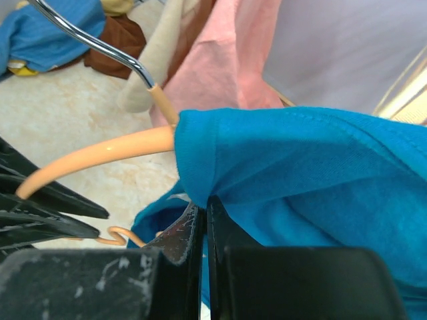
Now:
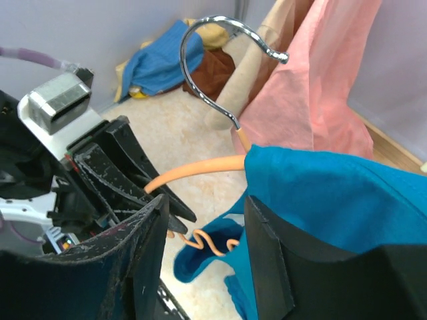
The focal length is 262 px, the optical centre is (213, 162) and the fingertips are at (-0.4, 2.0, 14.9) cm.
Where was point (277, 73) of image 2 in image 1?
[200, 44]
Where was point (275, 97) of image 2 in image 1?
[199, 73]
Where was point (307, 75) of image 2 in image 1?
[234, 47]
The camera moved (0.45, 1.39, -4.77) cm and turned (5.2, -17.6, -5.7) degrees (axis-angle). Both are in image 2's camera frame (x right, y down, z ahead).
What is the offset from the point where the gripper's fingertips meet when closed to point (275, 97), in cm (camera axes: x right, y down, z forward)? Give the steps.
Match in image 1: (199, 73)
Lens distortion: small
With the camera's turn undone = (199, 73) rotated by (-5.2, 17.6, 5.7) degrees = (288, 99)
Shift in x = 288 - 275 = 13 px
Pixels from centre = 288 - 213 = 75 px
Depth = (focal length · move right - pixels from centre · move ahead) / shift = (262 · 0.45 - 75 · (-4.77)) / 13 = (117.9 - (-357.75)) / 13 = 475.65 / 13 = 36.6 cm
Right of the camera ≈ 8.8 cm
Down from the camera ≈ -9.0 cm
From the fingertips = (right, down, depth) - fingertips = (8.8, -9.0, 36.6) - (-0.4, 2.0, 14.9) = (9.2, -11.0, 21.7) cm
Between the fingers? no
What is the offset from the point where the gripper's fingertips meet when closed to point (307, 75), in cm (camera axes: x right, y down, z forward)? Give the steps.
Match in image 1: (234, 47)
Lens distortion: small
With the camera's turn undone = (234, 47) rotated by (-5.2, 17.6, 5.7) degrees = (328, 73)
Shift in x = 328 - 307 = 21 px
Pixels from centre = 328 - 213 = 115 px
Depth = (focal length · move right - pixels from centre · move ahead) / shift = (262 · 0.45 - 115 · (-4.77)) / 21 = (117.9 - (-548.55)) / 21 = 666.45 / 21 = 31.7 cm
Right of the camera ≈ 11.6 cm
Down from the camera ≈ -10.6 cm
From the fingertips = (right, down, depth) - fingertips = (11.6, -10.6, 31.7) - (-0.4, 2.0, 14.9) = (12.0, -12.6, 16.8) cm
Between the fingers? no
